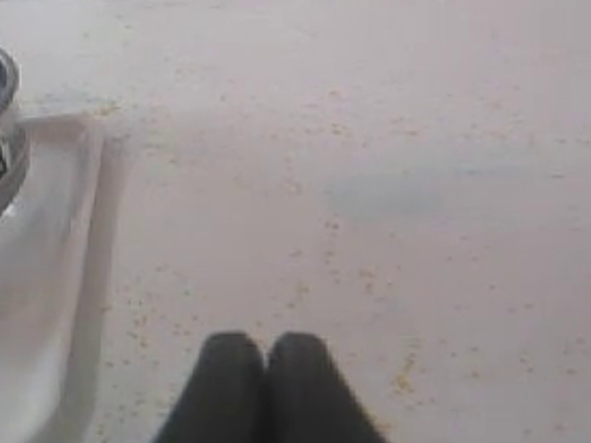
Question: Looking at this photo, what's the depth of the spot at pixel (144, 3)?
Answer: 729 millimeters.

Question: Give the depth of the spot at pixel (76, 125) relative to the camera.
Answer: 581 millimeters.

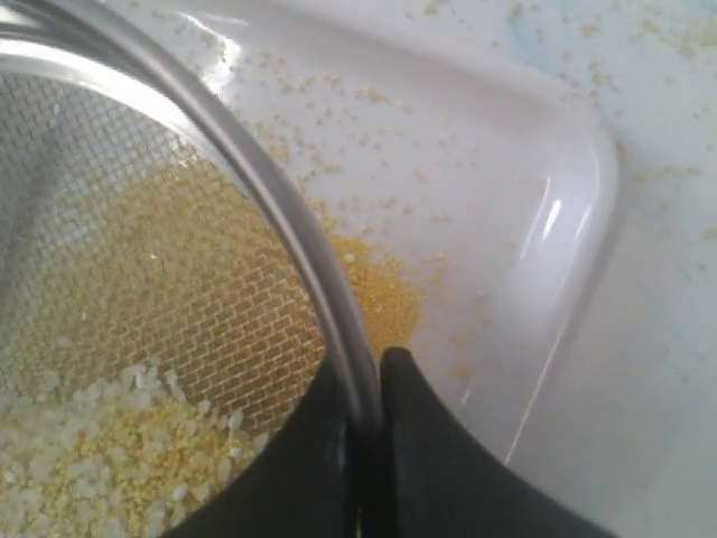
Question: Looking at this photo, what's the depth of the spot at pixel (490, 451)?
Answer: 168 millimeters.

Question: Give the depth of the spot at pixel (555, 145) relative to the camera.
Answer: 160 millimeters.

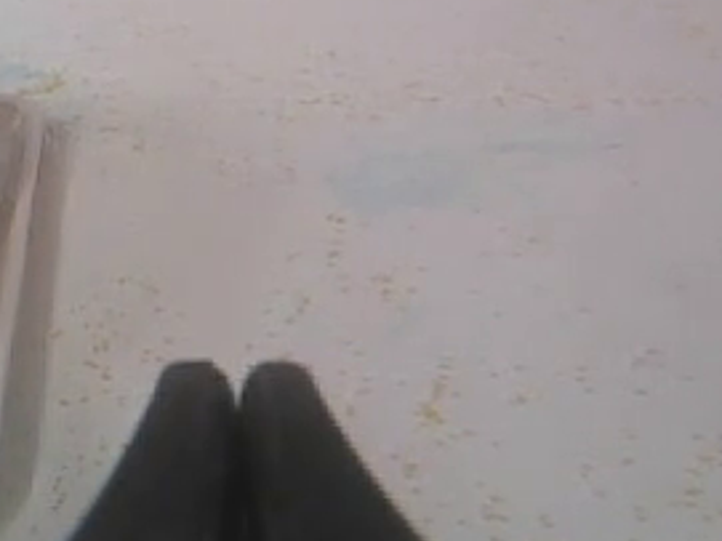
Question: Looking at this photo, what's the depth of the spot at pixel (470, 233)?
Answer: 461 millimeters.

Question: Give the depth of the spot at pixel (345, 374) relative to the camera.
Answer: 409 millimeters.

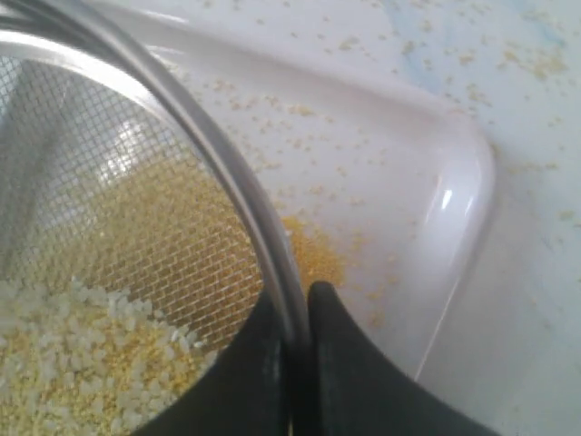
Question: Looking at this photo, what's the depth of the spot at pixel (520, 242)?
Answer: 169 millimeters.

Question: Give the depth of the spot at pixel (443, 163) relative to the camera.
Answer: 170 millimeters.

